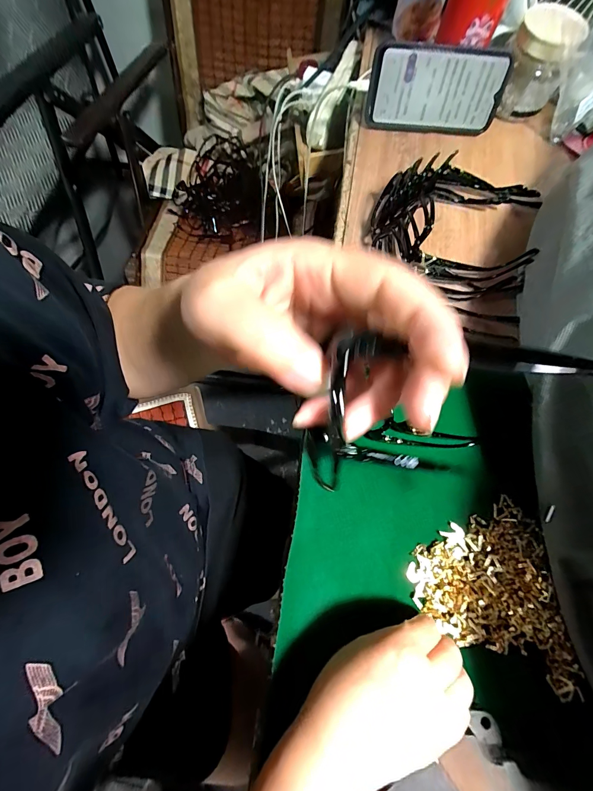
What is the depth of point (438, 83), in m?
0.40
